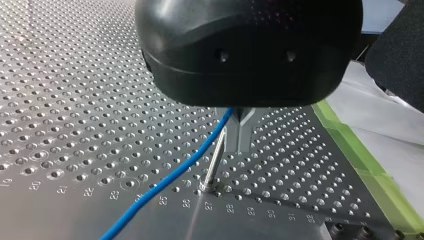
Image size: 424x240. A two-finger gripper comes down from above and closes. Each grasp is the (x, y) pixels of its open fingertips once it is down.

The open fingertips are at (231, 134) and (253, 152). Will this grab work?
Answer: No

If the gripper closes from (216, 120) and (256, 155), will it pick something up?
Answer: No

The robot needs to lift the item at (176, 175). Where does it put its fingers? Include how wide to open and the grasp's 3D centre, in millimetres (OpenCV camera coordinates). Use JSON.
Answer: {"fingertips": [[189, 142], [212, 171]], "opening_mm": 35, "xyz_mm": [-11, 20, 224]}

